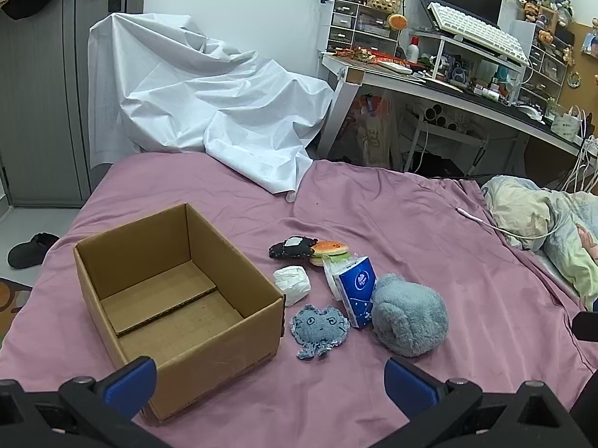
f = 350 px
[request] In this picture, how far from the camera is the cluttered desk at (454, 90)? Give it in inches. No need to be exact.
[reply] 29 inches.
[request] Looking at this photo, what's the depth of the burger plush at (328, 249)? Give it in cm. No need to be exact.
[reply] 47 centimetres.
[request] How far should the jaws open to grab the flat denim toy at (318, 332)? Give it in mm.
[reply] 65 millimetres.
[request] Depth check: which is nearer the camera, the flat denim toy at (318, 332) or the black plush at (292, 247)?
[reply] The flat denim toy.
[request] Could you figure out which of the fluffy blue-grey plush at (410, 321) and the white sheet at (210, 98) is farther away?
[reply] The white sheet.
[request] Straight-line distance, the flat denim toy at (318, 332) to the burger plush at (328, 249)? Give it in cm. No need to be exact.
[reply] 13 centimetres.
